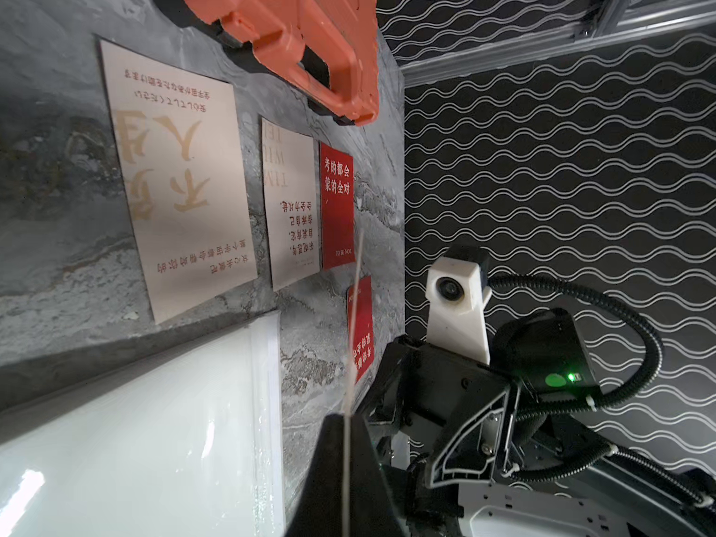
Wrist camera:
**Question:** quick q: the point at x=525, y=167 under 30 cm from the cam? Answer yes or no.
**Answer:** No.

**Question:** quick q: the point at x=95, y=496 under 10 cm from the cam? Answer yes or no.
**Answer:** No.

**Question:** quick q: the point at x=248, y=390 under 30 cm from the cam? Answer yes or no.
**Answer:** Yes.

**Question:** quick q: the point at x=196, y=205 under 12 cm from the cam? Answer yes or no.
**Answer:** No.

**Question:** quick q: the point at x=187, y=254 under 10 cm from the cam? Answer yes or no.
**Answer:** No.

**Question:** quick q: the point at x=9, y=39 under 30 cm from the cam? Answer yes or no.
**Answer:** Yes.

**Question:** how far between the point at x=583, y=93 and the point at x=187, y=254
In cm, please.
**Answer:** 81.1 cm.

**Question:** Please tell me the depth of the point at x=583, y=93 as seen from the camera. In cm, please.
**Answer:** 65.8 cm.

